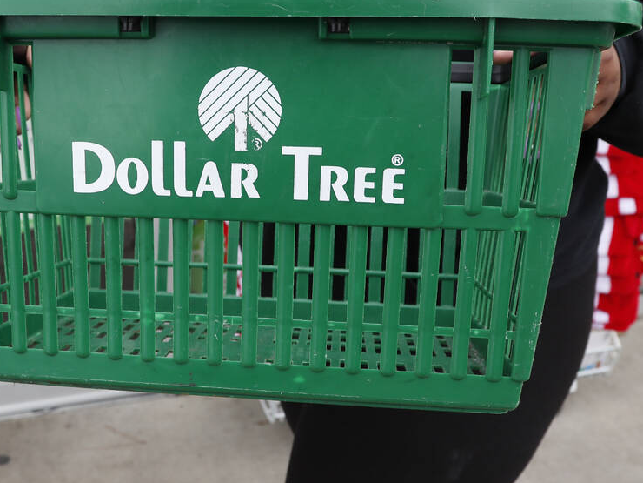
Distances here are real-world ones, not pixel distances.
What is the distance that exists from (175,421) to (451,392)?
87.3 inches

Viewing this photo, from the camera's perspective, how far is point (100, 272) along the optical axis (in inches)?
38.7

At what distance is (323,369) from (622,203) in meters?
2.09

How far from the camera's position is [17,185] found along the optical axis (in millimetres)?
734

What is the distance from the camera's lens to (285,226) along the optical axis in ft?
2.27

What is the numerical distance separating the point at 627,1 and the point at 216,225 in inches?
17.6

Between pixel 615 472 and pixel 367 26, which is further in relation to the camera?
pixel 615 472

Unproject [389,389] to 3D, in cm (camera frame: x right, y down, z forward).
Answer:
(7, 16, 75)

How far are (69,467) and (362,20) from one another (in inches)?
90.8

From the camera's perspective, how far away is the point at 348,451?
42.8 inches

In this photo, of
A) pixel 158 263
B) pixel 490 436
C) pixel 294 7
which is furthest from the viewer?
pixel 490 436

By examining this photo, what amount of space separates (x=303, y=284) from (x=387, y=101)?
429 mm

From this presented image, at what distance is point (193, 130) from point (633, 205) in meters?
2.22

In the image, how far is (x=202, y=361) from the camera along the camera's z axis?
0.75m

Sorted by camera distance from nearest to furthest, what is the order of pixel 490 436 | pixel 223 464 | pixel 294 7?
pixel 294 7
pixel 490 436
pixel 223 464

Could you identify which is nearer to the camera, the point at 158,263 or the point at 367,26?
the point at 367,26

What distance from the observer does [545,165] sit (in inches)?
27.2

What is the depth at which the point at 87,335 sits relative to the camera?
0.75m

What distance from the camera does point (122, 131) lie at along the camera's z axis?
0.68 meters

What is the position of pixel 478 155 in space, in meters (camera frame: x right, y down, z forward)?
(0.16, -0.09, 0.69)

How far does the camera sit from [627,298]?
8.31 ft

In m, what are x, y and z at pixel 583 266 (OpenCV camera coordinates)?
(0.42, 0.04, 1.13)

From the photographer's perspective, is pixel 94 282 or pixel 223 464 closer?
pixel 94 282
